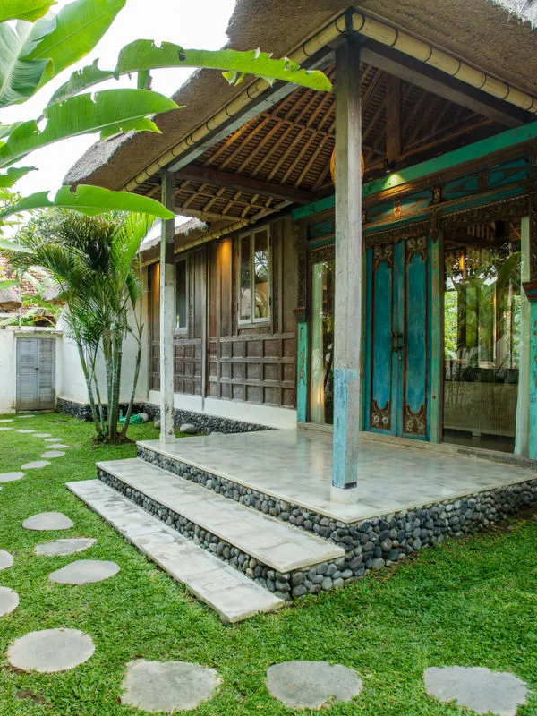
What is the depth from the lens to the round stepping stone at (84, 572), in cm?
273.2
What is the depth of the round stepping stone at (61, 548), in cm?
311.3
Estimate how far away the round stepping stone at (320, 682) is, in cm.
177.3
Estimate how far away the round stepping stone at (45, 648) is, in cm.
197.6
